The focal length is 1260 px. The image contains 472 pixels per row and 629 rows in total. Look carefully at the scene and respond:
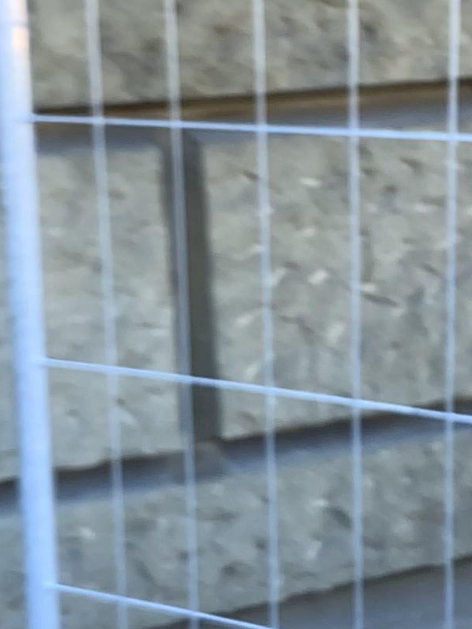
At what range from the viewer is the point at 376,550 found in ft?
6.65

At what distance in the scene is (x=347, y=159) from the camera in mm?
1840

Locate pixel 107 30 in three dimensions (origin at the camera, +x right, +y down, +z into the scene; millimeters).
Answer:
(-175, -388, 1739)

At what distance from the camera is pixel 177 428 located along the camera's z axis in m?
1.85

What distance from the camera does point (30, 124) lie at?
168 centimetres

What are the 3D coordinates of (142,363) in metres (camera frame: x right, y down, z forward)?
(-0.13, 0.07, 1.81)

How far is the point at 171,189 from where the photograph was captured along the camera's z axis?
65.2 inches

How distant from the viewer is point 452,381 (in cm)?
200

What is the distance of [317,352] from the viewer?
1876 mm

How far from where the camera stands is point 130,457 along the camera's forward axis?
184 cm

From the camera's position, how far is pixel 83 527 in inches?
73.8
